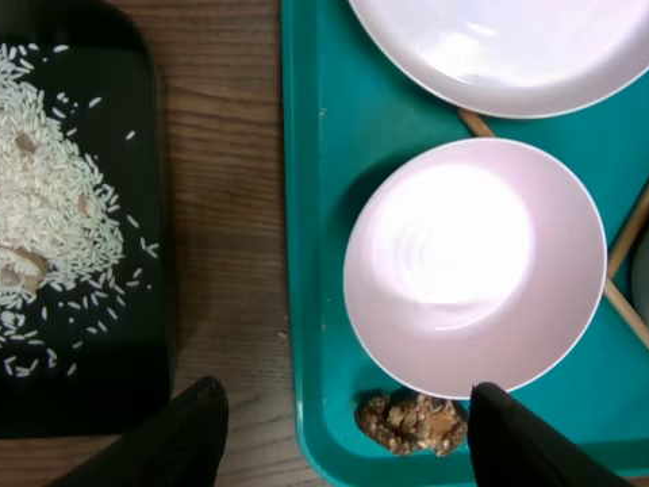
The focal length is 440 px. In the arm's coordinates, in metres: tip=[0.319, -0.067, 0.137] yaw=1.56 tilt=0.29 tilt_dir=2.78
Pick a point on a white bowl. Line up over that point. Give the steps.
White bowl: pixel (476, 252)
Going straight down, the gripper lands at: (320, 260)
Gap right in the picture ≈ 0.080 m
Gap up in the picture ≈ 0.006 m
Picture right, in the arm's axes = (cos(yaw), sin(yaw)) = (cos(1.56), sin(1.56)) = (0.011, 1.000)
Picture up, in the arm's axes = (-sin(yaw), cos(yaw)) = (-1.000, 0.011)
Move = gap right × picture right + gap up × picture up = 0.080 × (0.011, 1.000) + 0.006 × (-1.000, 0.011) = (-0.005, 0.080) m
Goal = tip + move = (0.319, -0.067) + (-0.005, 0.080) = (0.314, 0.013) m
Distance to move = √((-0.005)² + 0.080²) = 0.080 m
Already lined up (within 0.02 m)? 0.080 ≥ 0.02, so no
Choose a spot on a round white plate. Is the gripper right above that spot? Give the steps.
Round white plate: pixel (515, 58)
Going straight down, the gripper lands at: (320, 260)
Gap right in the picture ≈ 0.097 m
Gap up in the picture ≈ 0.103 m
Picture right, in the arm's axes = (cos(yaw), sin(yaw)) = (cos(1.56), sin(1.56)) = (0.011, 1.000)
Picture up, in the arm's axes = (-sin(yaw), cos(yaw)) = (-1.000, 0.011)
Move = gap right × picture right + gap up × picture up = 0.097 × (0.011, 1.000) + 0.103 × (-1.000, 0.011) = (-0.102, 0.098) m
Goal = tip + move = (0.319, -0.067) + (-0.102, 0.098) = (0.217, 0.031) m
Distance to move = √((-0.102)² + 0.098²) = 0.141 m
Lined up (within 0.02 m)? 0.141 ≥ 0.02, so no
